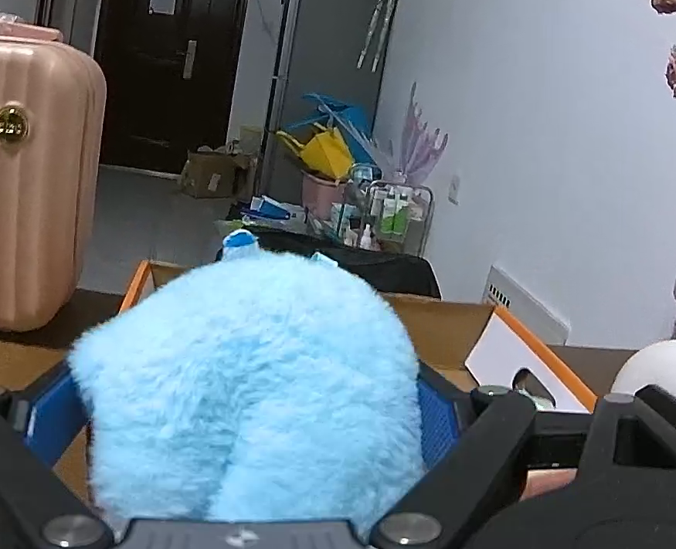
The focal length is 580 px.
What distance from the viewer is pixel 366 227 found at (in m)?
2.061

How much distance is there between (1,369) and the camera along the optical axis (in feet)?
1.210

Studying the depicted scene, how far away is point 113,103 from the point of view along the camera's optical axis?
4.275m

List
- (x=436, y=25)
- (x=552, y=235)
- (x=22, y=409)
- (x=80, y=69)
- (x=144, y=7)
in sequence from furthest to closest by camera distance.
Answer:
(x=144, y=7) → (x=436, y=25) → (x=552, y=235) → (x=80, y=69) → (x=22, y=409)

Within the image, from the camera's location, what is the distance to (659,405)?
19.3 centimetres

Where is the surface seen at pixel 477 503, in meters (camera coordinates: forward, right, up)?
(0.071, 0.019, -0.030)

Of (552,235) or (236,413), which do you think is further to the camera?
(552,235)

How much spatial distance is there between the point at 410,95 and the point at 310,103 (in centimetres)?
56.8

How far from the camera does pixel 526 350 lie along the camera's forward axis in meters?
0.469

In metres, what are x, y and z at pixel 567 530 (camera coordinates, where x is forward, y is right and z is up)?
(0.061, 0.029, -0.031)

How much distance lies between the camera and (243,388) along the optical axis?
0.111m

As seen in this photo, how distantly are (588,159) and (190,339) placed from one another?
1261 mm

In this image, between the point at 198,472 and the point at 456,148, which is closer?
the point at 198,472

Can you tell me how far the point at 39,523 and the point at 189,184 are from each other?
4.181 m

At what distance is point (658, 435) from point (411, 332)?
0.433 m

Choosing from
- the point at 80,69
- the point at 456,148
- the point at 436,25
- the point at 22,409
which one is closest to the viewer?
the point at 22,409

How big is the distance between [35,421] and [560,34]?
1.496m

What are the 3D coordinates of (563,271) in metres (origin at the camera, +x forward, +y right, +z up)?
(1.256, 0.519, -0.001)

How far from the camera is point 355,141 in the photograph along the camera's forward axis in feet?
8.184

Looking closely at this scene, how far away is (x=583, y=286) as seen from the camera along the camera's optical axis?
1.176 metres

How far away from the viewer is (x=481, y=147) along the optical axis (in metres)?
1.741

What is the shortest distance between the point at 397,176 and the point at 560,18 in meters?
1.119

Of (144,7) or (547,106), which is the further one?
(144,7)
